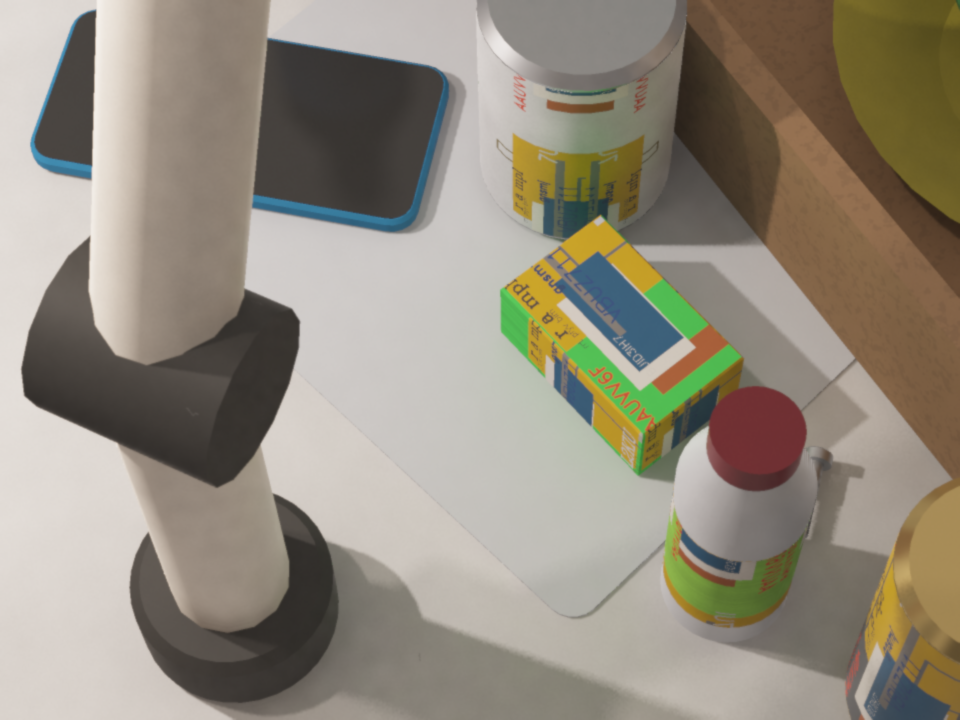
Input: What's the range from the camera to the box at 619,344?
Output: That's 812 millimeters.
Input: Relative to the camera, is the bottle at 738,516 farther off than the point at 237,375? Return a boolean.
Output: true
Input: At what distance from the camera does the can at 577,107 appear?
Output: The depth is 786 millimeters.
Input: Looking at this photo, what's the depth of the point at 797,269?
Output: Estimated at 853 millimeters.
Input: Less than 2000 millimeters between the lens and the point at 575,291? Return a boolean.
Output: true
